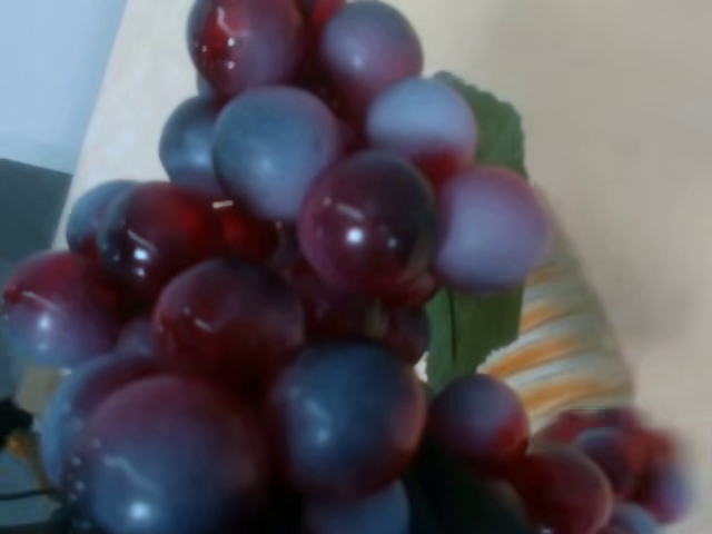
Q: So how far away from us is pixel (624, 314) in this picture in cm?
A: 32.2 cm.
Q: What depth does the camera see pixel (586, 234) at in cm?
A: 33.7 cm.
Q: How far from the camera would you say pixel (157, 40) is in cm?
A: 66.6 cm.
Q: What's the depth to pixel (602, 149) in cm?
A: 33.6 cm.
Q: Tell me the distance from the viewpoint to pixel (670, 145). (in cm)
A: 31.4 cm.
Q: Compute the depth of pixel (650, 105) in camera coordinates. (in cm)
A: 32.1 cm.
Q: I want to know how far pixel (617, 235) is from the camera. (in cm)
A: 32.6 cm.
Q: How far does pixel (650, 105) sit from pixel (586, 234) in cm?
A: 6.6 cm.
